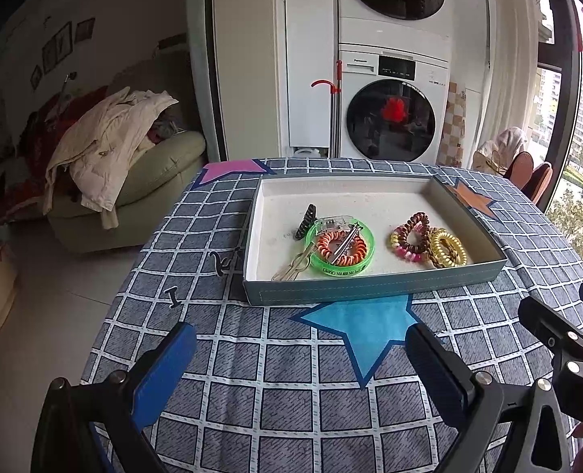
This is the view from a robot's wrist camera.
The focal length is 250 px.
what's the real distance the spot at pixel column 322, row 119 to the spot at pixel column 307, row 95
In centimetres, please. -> 15.5 cm
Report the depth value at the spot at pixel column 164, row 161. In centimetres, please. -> 82.3 cm
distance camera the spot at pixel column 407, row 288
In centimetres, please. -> 21.9 cm
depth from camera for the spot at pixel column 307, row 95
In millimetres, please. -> 1179 mm
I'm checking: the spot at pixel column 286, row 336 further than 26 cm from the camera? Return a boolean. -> False
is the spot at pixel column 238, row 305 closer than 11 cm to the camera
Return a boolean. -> False
